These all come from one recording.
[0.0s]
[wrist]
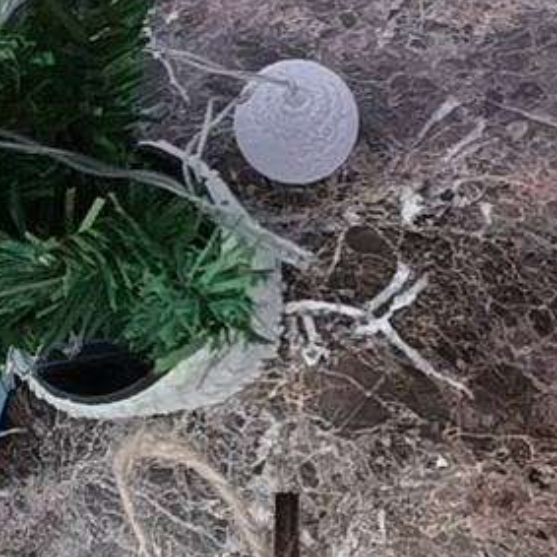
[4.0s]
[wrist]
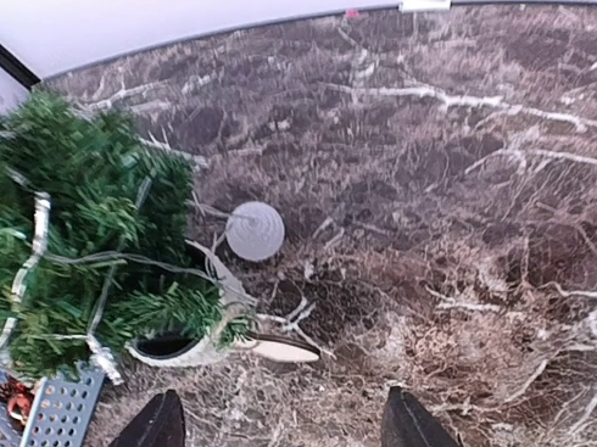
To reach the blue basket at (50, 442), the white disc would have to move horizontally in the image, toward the left.
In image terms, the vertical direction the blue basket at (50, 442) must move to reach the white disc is up.
